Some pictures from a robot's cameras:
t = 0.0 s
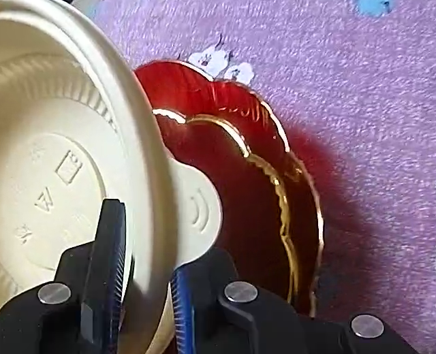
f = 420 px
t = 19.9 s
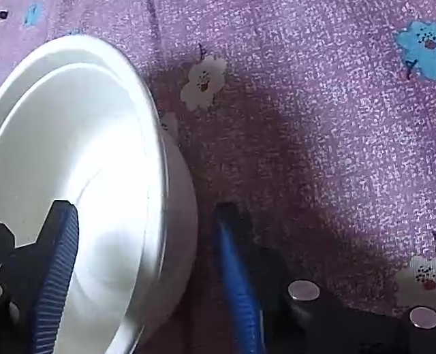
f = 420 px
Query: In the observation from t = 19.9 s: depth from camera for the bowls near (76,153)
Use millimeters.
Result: 201
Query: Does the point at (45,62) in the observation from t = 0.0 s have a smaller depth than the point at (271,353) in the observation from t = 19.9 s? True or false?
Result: false
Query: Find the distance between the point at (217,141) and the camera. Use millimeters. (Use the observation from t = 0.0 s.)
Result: 179
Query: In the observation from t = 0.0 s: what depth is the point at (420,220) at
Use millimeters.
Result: 154
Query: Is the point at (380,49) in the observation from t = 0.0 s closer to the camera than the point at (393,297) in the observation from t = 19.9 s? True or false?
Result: false
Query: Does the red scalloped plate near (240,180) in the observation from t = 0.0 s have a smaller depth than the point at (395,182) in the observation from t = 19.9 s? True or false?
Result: false
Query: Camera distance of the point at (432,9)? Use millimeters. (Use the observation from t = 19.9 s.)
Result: 121
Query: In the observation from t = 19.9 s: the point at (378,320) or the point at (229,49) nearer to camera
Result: point at (378,320)
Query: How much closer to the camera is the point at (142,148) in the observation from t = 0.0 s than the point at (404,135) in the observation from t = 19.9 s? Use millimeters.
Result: 29
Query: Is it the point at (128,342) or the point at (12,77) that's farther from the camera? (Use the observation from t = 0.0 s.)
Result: point at (12,77)
